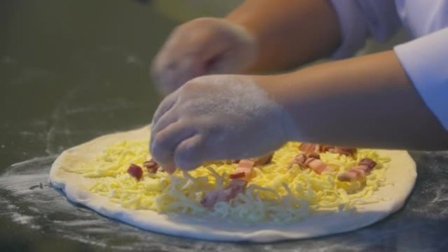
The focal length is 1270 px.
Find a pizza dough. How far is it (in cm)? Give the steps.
Location: (223, 226)
Edge pixels: (52, 184), (395, 210)
Span in pixels = √((395 - 52)² + (210 - 184)²) = 344 px
Real span ≈ 29.0 cm
Depth = focal length · real span / span in pixels = 1270 · 29.0 / 344 = 107.1 cm
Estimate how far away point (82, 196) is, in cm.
111.8
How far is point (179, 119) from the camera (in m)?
1.025
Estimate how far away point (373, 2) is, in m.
1.293
